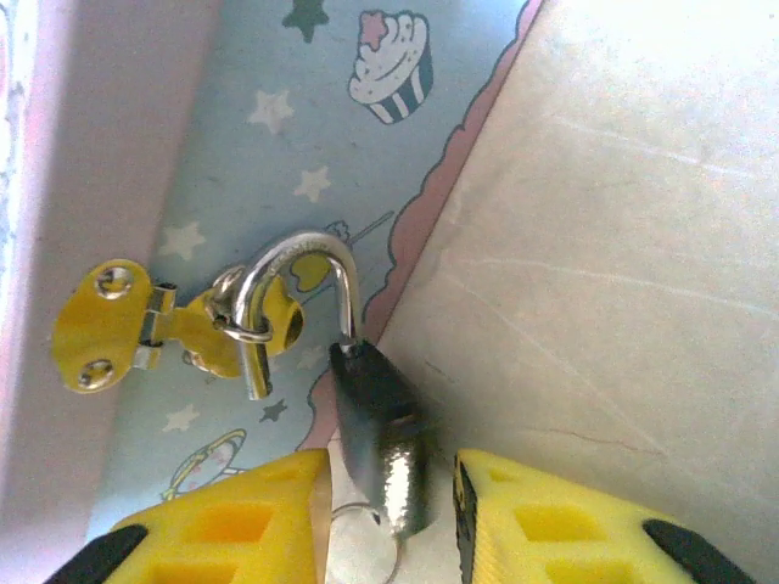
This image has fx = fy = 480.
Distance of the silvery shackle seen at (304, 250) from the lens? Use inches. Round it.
3
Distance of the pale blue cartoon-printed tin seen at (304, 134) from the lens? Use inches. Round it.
3
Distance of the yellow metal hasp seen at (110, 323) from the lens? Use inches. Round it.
3
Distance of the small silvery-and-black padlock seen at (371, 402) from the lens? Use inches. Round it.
3
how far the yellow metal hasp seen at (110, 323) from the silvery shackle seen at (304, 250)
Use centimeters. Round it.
3
